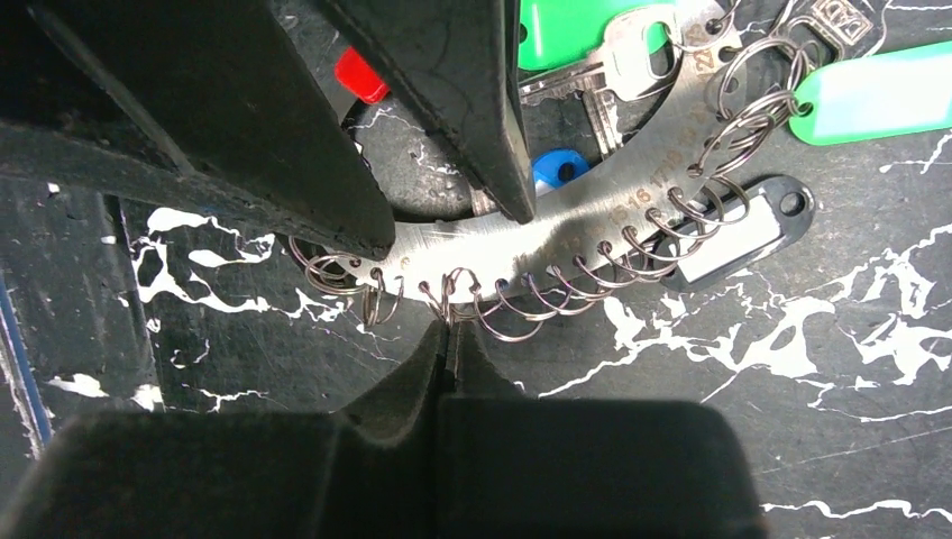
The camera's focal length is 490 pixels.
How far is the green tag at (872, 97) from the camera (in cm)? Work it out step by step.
Physical span ≈ 2.1 cm
Endpoints: (867, 58), (878, 137)
Apparent span = √((878 - 867)² + (137 - 58)²) = 80 px
Depth = focal length · physical span / apparent span = 490 · 2.1 / 80 = 12.9 cm
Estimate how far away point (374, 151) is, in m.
0.16
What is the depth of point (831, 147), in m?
0.14
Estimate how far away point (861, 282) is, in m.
0.14
